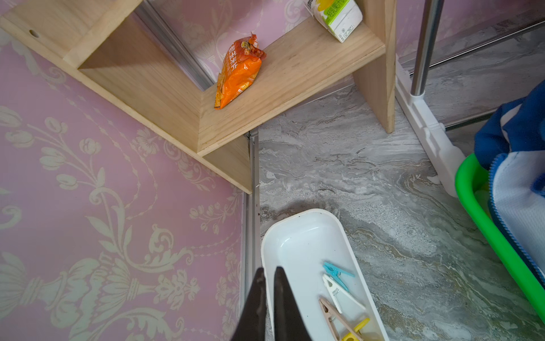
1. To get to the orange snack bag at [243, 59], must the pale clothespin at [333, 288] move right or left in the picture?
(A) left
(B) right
(A) left
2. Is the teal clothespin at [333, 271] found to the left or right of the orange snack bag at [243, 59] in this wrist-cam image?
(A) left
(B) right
(B) right
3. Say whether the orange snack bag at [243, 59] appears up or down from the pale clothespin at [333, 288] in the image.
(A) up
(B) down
(A) up
